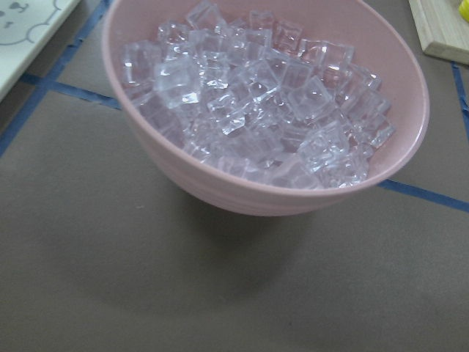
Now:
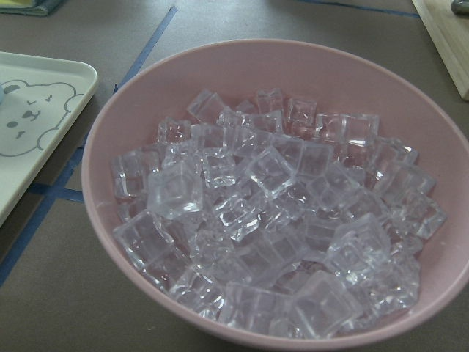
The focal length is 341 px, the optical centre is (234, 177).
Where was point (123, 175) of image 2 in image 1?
[128, 64]
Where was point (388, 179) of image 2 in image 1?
[353, 100]
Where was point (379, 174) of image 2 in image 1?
[347, 97]
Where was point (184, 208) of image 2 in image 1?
[182, 99]
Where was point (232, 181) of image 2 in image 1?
[224, 85]
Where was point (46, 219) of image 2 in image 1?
[39, 107]
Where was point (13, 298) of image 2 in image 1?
[11, 172]
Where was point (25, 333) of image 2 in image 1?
[25, 200]
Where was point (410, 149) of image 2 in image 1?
[375, 76]
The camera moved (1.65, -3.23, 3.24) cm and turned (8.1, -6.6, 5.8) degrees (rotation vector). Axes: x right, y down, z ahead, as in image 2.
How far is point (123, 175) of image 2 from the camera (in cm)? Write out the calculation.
Same point in image 1: (128, 64)
Lens distortion: small
Corrected for the turn = (128, 64) rotated by (-8.1, 6.6, -5.8) degrees = (165, 126)
Disparity in y = 126 - 175 = -49 px
Pixels from centre = 126 - 177 = -51 px
Depth = (focal length · move down - pixels from centre · move ahead) / disparity = (341 · (-3.23) - (-51) · 3.24) / (-49) = (-1101.43 - (-165.24)) / (-49) = -936.19 / (-49) = 19.1 cm
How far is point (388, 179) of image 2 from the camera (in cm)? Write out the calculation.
Same point in image 1: (353, 100)
Lens distortion: small
Corrected for the turn = (353, 100) rotated by (-8.1, 6.6, -5.8) degrees = (389, 133)
Disparity in y = 133 - 179 = -46 px
Pixels from centre = 133 - 177 = -44 px
Depth = (focal length · move down - pixels from centre · move ahead) / disparity = (341 · (-3.23) - (-44) · 3.24) / (-46) = (-1101.43 - (-142.56)) / (-46) = -958.87 / (-46) = 20.8 cm
